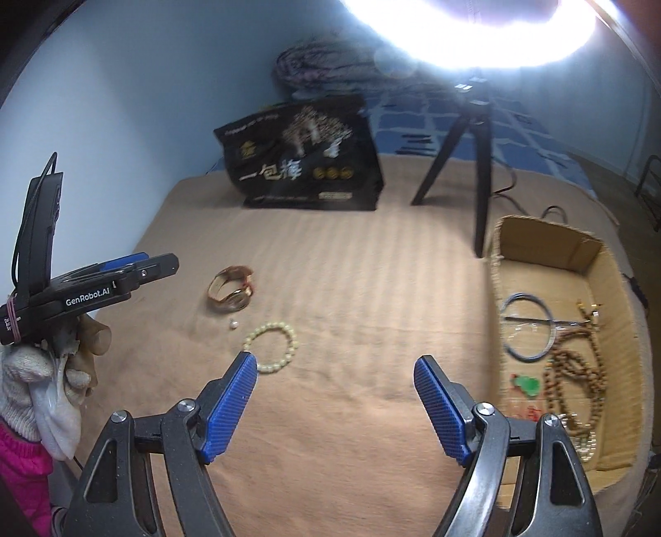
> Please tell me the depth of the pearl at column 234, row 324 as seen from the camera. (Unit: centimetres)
28.1
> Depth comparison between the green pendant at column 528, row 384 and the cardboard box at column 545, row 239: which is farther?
cardboard box
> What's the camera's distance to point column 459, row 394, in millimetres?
81
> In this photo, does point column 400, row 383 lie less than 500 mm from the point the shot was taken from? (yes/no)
yes
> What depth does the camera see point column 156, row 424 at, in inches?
2.5
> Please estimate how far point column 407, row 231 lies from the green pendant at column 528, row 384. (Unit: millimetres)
229
